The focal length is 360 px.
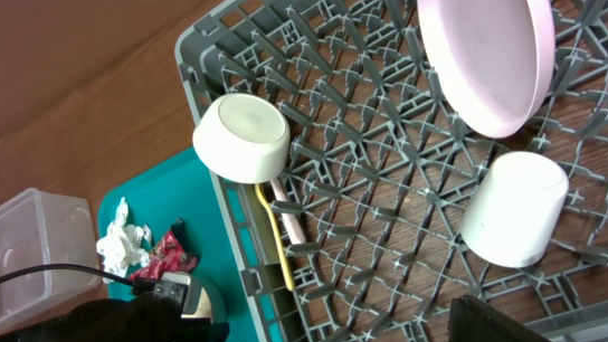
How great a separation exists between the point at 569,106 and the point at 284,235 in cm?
33.8

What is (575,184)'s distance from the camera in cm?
35.4

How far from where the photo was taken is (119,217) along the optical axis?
605mm

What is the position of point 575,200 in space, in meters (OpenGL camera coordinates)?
(0.263, -0.029, -0.347)

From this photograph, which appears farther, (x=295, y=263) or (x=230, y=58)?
(x=230, y=58)

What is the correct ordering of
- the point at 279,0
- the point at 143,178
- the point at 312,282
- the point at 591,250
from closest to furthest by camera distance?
the point at 591,250
the point at 312,282
the point at 279,0
the point at 143,178

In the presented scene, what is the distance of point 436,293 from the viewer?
387 millimetres

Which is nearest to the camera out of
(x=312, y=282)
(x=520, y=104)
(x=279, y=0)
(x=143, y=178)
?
(x=520, y=104)

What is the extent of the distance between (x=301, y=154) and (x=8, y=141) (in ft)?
2.477

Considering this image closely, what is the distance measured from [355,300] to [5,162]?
855 millimetres

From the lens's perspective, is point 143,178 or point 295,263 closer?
point 295,263

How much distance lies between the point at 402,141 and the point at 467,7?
146mm

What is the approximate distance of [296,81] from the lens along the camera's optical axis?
0.511m

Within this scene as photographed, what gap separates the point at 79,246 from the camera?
1.976ft

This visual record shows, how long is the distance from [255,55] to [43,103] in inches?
21.06

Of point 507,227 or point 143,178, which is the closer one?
point 507,227

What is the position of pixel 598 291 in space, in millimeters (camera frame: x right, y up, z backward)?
(271, -111, -327)

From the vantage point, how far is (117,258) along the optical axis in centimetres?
56.0

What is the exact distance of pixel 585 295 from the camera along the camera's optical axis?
33.1 centimetres

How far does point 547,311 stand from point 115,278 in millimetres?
557

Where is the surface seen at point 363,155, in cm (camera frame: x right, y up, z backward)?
(7.3, 1.8, -44.7)

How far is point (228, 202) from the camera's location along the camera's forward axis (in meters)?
0.419

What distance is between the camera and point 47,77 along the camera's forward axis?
2.308ft
